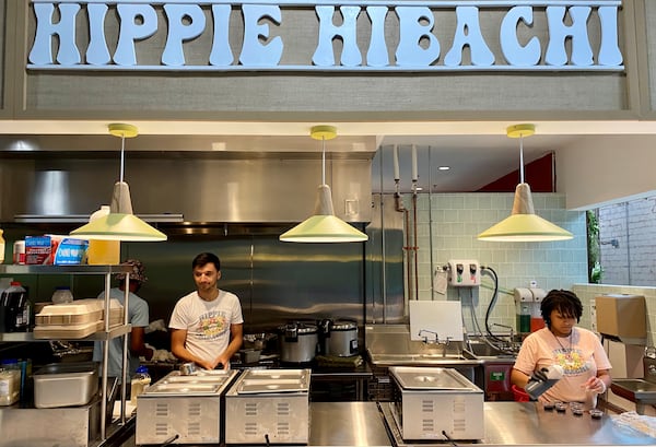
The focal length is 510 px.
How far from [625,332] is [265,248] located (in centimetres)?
294

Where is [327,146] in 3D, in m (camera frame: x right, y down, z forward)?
(0.00, -0.57, 3.75)

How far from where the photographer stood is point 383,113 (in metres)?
1.84

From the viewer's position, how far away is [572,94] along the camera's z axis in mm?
1860

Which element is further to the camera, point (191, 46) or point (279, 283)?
point (279, 283)

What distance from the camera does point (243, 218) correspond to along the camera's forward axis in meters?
3.98

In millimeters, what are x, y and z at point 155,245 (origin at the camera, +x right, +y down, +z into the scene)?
(-1528, 194, 4488)

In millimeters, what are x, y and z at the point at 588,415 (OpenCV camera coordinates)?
(1198, 884, 2324)

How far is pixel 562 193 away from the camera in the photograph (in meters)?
4.91

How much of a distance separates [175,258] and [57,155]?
4.13 feet

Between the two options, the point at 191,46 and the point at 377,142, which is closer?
the point at 191,46

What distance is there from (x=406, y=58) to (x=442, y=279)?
3155mm

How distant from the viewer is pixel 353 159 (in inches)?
159

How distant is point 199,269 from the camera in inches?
130

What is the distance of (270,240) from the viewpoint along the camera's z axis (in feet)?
14.9

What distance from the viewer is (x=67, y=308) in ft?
6.23

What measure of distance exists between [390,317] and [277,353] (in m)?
1.12

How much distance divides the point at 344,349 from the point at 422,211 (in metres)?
1.58

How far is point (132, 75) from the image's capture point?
183 centimetres

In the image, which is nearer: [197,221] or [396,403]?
[396,403]

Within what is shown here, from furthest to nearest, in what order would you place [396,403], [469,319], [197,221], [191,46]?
[469,319]
[197,221]
[396,403]
[191,46]

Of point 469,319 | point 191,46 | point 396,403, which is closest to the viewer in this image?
point 191,46

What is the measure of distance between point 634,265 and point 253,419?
4.36 metres
